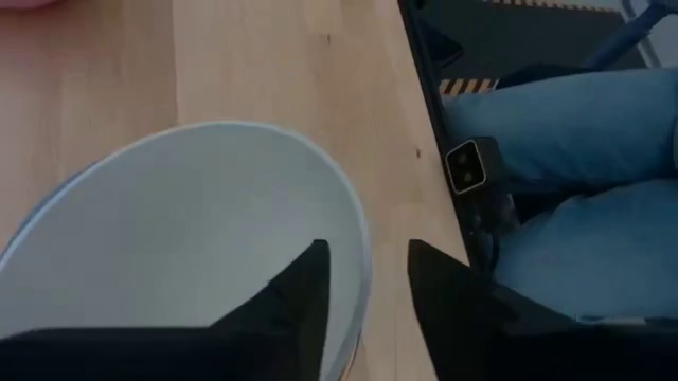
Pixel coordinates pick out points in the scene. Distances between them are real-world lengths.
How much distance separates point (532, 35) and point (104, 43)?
66.26 inches

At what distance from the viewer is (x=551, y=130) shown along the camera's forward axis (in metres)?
0.54

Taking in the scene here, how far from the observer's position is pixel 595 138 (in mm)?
534

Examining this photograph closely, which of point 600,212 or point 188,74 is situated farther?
point 600,212

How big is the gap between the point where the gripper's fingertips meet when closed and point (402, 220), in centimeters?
21.7

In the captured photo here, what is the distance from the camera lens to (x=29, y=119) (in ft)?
0.86

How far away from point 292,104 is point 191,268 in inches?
7.61

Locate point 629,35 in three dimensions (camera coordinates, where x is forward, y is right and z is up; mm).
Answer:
(753, 640, 351)

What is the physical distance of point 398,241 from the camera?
314 millimetres

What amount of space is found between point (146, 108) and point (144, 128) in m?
0.02

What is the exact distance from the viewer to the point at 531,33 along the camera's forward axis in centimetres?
149.2

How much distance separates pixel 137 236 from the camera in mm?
171

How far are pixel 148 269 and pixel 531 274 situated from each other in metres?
0.48

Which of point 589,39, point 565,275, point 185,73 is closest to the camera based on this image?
point 185,73

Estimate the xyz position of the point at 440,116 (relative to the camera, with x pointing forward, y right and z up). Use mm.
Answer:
(369, 106, 83)

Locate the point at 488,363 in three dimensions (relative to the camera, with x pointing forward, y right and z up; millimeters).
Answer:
(61, 26, -30)

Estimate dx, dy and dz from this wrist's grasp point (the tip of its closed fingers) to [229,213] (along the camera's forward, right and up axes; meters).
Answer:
(0.074, -0.070, 0.008)

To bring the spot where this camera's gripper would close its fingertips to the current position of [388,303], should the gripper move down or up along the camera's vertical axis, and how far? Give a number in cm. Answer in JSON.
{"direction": "down", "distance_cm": 7.5}

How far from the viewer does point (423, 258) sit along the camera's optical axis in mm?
90

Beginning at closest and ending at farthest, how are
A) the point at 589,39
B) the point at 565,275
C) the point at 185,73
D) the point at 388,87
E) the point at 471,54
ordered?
the point at 185,73, the point at 388,87, the point at 565,275, the point at 471,54, the point at 589,39

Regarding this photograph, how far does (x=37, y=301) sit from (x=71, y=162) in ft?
0.52

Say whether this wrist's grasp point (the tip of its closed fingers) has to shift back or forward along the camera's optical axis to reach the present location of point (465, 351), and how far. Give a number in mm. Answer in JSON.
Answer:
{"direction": "back", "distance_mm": 40}

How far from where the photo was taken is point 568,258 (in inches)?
18.95

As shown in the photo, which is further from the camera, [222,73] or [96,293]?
[222,73]

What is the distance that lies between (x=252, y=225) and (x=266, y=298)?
12.3 cm

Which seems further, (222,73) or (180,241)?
(222,73)

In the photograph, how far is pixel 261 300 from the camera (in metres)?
0.07
